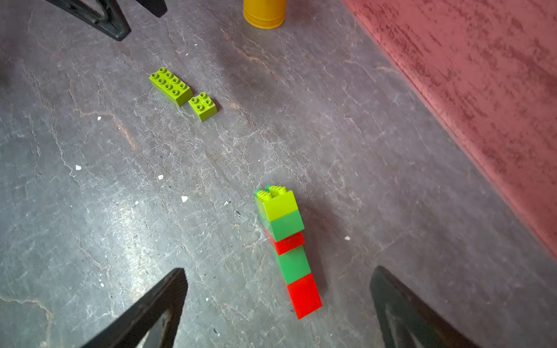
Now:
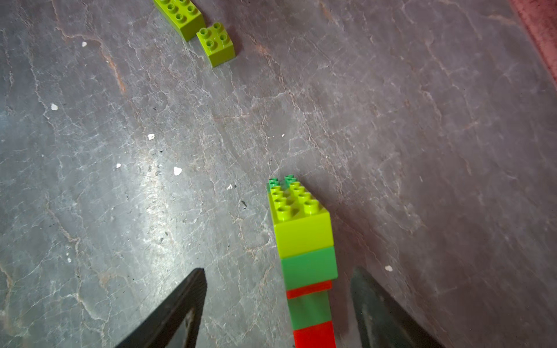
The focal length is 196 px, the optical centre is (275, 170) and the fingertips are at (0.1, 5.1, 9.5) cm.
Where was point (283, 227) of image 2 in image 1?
[267, 203]
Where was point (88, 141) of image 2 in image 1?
[109, 188]
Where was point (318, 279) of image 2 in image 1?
[293, 231]
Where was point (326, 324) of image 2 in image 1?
[308, 276]
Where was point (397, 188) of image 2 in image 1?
[342, 183]
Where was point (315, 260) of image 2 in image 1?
[289, 220]
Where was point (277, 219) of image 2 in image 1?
[264, 202]
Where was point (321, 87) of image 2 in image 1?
[280, 124]
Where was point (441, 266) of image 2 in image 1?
[381, 229]
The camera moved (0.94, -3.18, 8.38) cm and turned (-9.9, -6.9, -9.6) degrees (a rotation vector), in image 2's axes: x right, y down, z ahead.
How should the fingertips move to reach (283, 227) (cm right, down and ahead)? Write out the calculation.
Match in image 1: (267, 203)
Lens distortion: small
Corrected for the turn = (267, 203) rotated by (9.9, 6.9, 9.6) degrees = (288, 169)
Disparity in y = 169 − 227 = -58 px
Pixels from centre = 169 − 170 = -1 px
Depth = (focal length × move down − pixels from centre × move ahead) ÷ disparity = (196 × (-3.18) − (-1) × 8.38) ÷ (-58) = (-623.28 − (-8.38)) ÷ (-58) = -614.9 ÷ (-58) = 10.6 cm
Right of the camera ≈ 0.4 cm
Down from the camera ≈ 2.9 cm
From the fingertips = (right, down, depth) − fingertips = (0.4, 2.9, 10.6) − (0.1, 5.1, 9.5) = (0.3, -2.2, 1.1) cm
Between the fingers? no
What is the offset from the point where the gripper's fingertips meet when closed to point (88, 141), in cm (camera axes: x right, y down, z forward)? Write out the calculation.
Match in image 1: (109, 188)
Lens distortion: small
Corrected for the turn = (109, 188) rotated by (9.9, 6.9, 9.6) degrees = (147, 130)
Disparity in x = 147 − 88 = 59 px
Pixels from centre = 147 − 275 = -128 px
Depth = (focal length × move right − pixels from centre × move ahead) ÷ disparity = (196 × 0.94 − (-128) × 8.38) ÷ 59 = (184.24 − (-1072.64)) ÷ 59 = 1256.88 ÷ 59 = 21.3 cm
Right of the camera ≈ -20.5 cm
Down from the camera ≈ -2.9 cm
From the fingertips = (right, down, depth) − fingertips = (-20.5, -2.9, 21.3) − (0.1, 5.1, 9.5) = (-20.6, -8.0, 11.8) cm
Between the fingers? no
